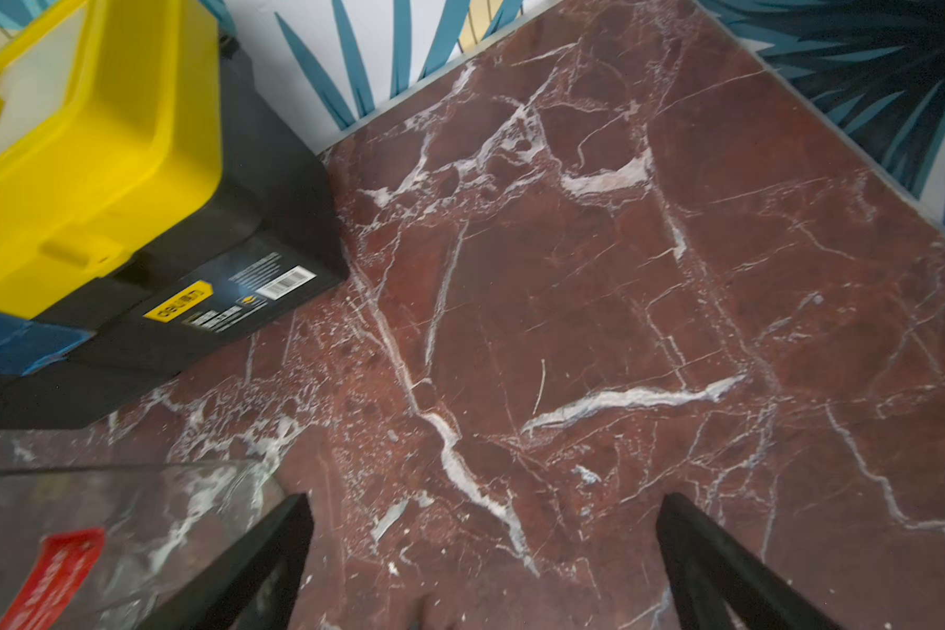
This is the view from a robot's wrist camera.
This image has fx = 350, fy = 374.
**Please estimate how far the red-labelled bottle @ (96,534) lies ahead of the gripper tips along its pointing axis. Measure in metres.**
0.04 metres.

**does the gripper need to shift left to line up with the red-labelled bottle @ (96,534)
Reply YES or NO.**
YES.

